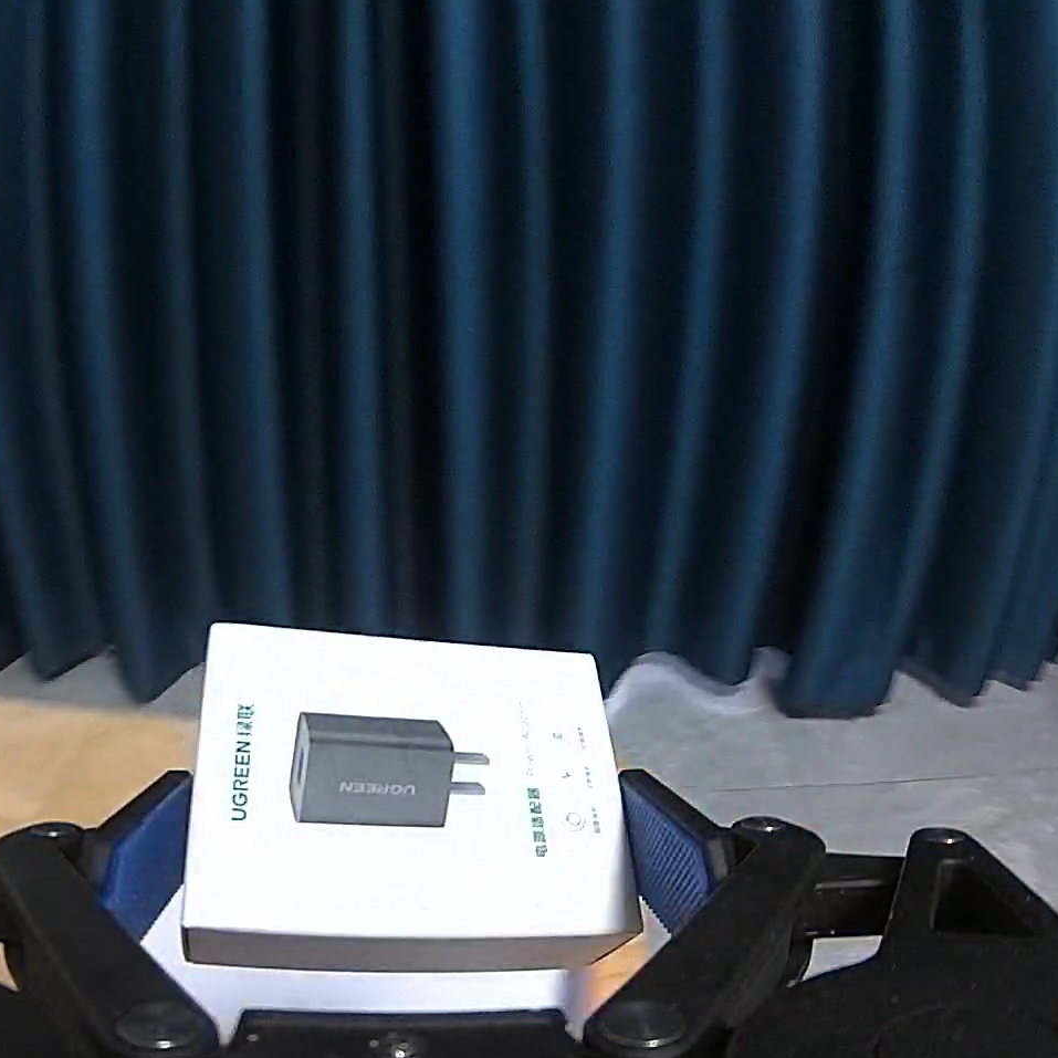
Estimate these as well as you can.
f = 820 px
The physical length of the black UGREEN charger at (356, 768) comes to roughly 0.9 in.
The black UGREEN charger at (356, 768) is roughly 0.6 in across.
